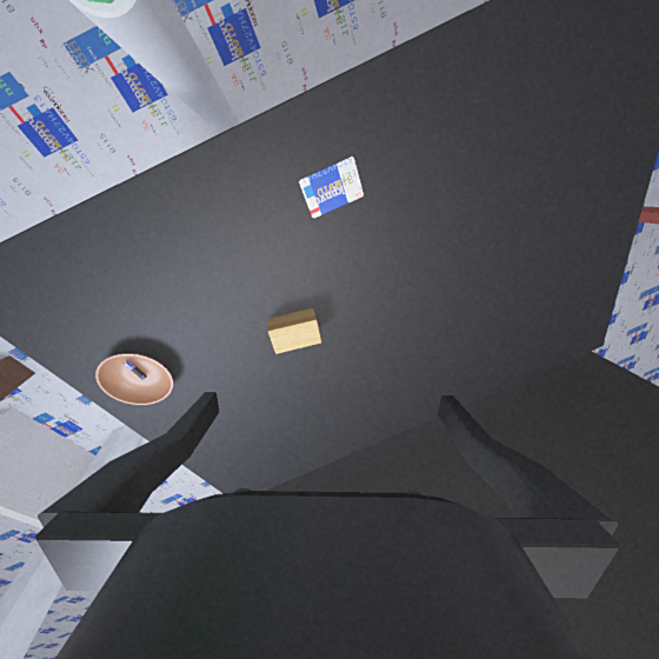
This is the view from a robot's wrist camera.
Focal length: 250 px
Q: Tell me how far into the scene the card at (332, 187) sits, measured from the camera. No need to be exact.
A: It's 37 cm away.
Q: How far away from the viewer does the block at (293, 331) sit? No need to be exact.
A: That's 43 cm.
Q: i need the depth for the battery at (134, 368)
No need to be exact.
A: Roughly 44 cm from the viewpoint.
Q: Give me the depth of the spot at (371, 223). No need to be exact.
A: Approximately 41 cm.
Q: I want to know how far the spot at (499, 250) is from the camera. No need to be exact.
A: It's roughly 48 cm from the lens.
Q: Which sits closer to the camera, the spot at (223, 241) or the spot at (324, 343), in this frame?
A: Looks like the spot at (223, 241).
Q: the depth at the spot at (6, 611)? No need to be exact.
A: It's 79 cm away.
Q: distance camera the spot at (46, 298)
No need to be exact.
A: It's roughly 38 cm from the lens.
